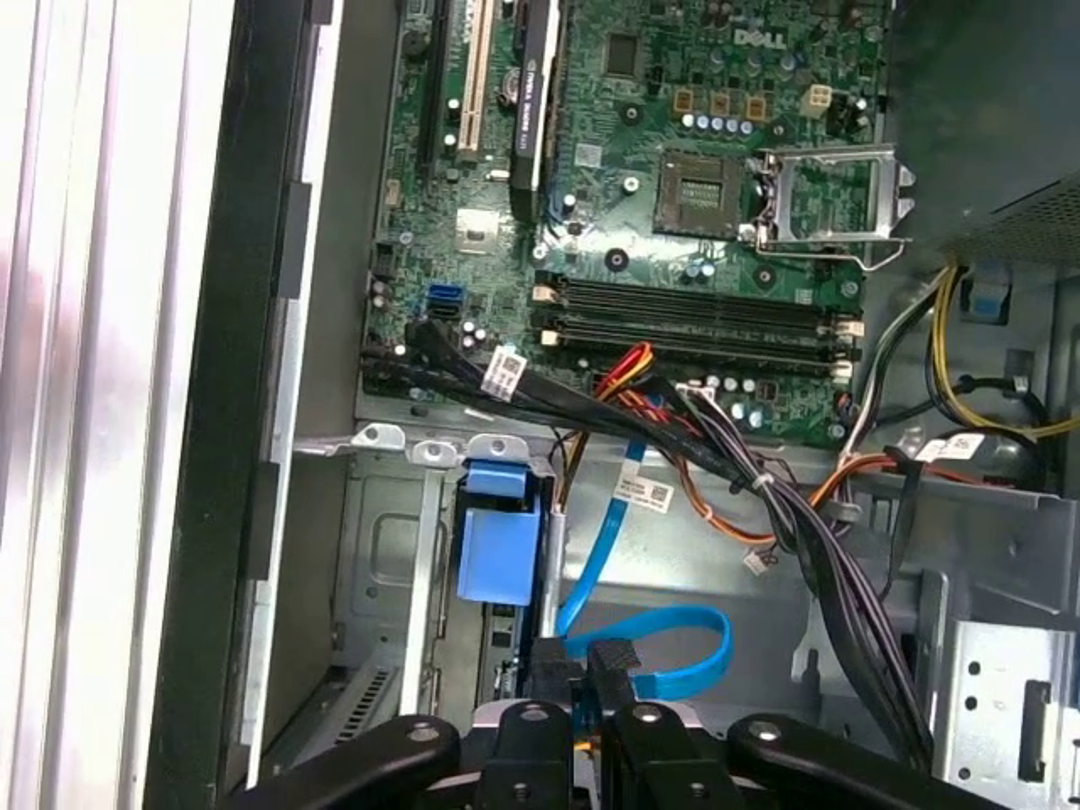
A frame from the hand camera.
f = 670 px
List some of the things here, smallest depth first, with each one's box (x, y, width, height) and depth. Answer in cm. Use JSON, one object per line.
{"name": "blue plastic latch", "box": [464, 461, 64, 39], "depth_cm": 18.7}
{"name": "blue plastic latch", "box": [457, 496, 85, 110], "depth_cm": 19.2}
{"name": "black cable bundle", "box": [364, 321, 568, 452], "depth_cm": 23.1}
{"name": "yellow cable", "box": [932, 263, 148, 176], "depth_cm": 31.7}
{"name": "metal CPU socket bracket", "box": [753, 145, 162, 127], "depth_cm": 33.3}
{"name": "green motherboard", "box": [364, 0, 524, 447], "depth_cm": 33.5}

